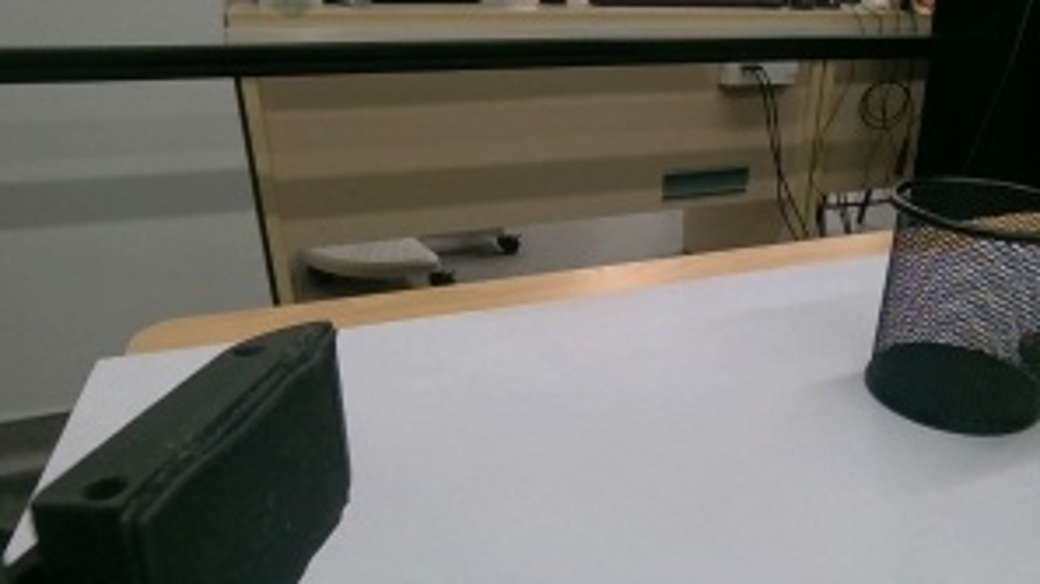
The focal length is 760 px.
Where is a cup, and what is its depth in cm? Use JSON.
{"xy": [992, 243], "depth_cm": 30.6}
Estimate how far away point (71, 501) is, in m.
0.054
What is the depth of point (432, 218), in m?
1.512
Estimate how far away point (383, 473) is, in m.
0.310
